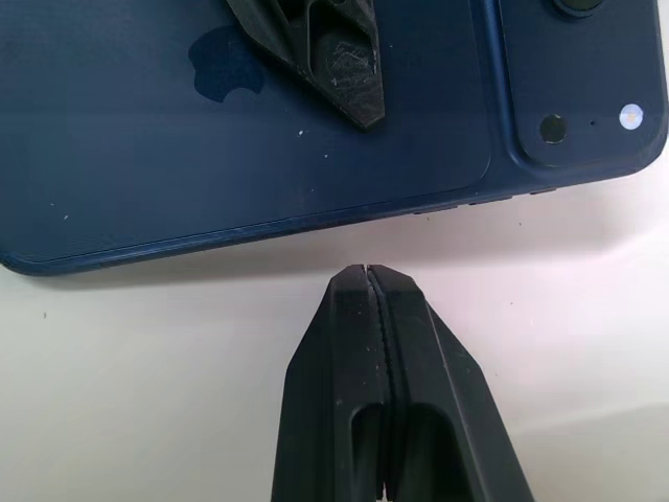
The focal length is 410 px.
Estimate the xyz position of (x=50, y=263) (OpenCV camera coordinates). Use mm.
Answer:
(-65, 3, 95)

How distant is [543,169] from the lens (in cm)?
9.9

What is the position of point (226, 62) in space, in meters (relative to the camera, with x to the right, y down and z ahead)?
(-0.024, -0.042, 0.094)

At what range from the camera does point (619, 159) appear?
0.099 metres

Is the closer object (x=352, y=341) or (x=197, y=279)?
(x=352, y=341)

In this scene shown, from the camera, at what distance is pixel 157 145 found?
0.094m

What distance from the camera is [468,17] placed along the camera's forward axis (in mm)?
96

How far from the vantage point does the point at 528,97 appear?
0.097 m

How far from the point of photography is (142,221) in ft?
0.310

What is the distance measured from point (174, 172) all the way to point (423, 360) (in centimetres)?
6.8

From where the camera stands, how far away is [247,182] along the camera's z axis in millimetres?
94

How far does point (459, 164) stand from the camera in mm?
98

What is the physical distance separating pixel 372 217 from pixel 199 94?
0.048m

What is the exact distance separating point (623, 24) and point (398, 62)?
0.053 meters

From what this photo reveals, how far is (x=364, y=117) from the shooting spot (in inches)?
3.61

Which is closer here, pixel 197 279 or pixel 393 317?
pixel 393 317

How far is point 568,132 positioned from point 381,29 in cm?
5.0

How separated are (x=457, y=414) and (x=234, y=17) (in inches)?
3.60

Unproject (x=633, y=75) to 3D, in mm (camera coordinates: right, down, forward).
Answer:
(72, -41, 97)

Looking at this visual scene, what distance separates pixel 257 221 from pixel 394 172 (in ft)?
0.110
